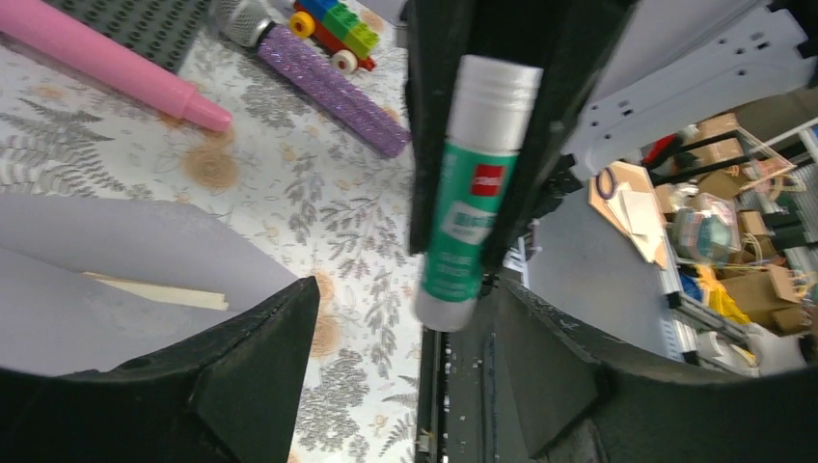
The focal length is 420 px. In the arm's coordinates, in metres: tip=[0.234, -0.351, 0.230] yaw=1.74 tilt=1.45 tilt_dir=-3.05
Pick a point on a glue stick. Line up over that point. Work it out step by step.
Glue stick: pixel (468, 192)
Spot straight below the gripper: (404, 288)
Gap right in the image ≈ -0.012 m, after correcting for the viewing angle (in raw pixels, the point is right of the landing spot)
Gap up in the image ≈ 0.005 m
Image right, in the arm's axes = (cos(yaw), sin(yaw)) = (cos(1.74), sin(1.74)) = (-0.168, 0.986)
Image up, in the arm's axes = (-sin(yaw), cos(yaw)) = (-0.986, -0.168)
Move = gap right × image right + gap up × image up = -0.012 × (-0.168, 0.986) + 0.005 × (-0.986, -0.168) = (-0.003, -0.013) m
Goal = tip + move = (0.234, -0.351) + (-0.003, -0.013) = (0.231, -0.364) m
Length of the move = √((-0.003)² + (-0.013)²) = 0.013 m
Lined up already (within 0.02 m)? 0.013 < 0.02, so yes
